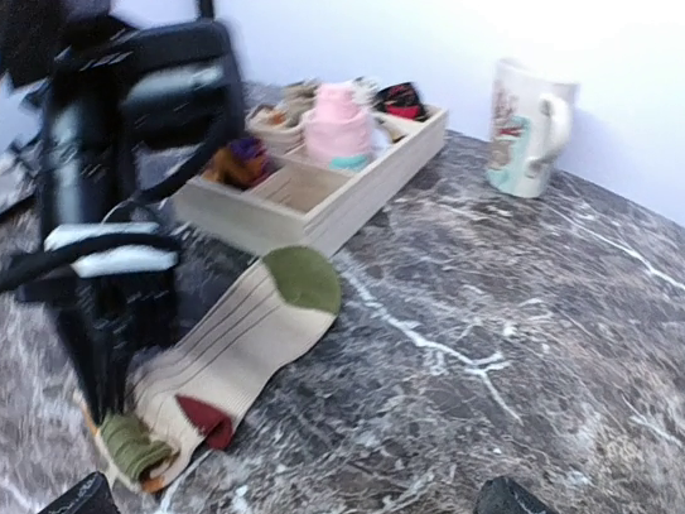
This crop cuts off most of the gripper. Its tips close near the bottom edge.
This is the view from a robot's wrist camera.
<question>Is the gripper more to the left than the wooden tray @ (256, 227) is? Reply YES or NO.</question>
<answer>NO</answer>
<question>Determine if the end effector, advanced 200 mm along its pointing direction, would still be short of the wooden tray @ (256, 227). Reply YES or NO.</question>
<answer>YES</answer>
